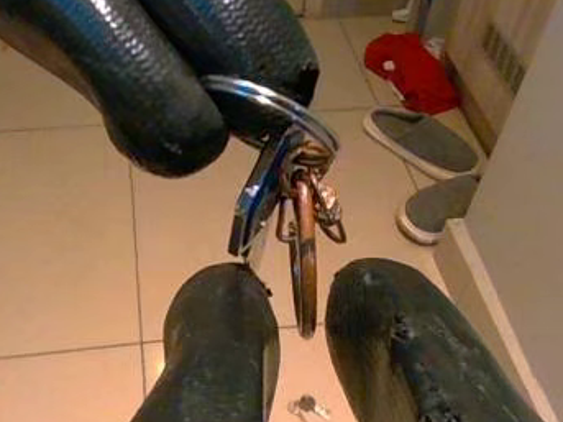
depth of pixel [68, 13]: 8.5 cm
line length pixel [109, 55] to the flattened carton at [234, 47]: No flattened carton in view
